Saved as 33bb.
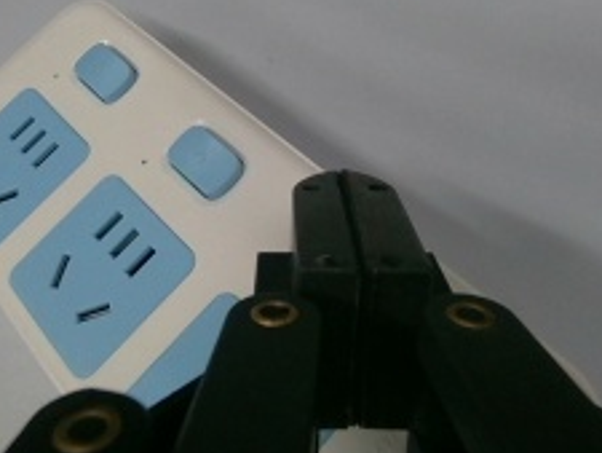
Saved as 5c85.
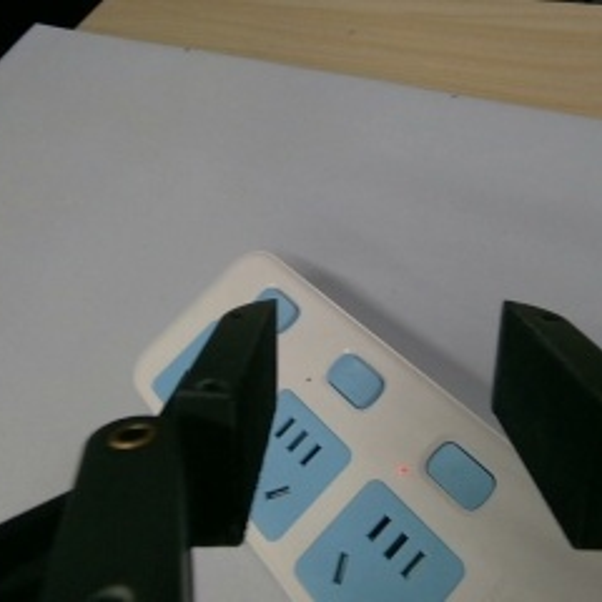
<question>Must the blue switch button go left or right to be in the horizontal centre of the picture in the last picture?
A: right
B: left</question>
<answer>B</answer>
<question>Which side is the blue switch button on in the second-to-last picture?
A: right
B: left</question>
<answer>B</answer>
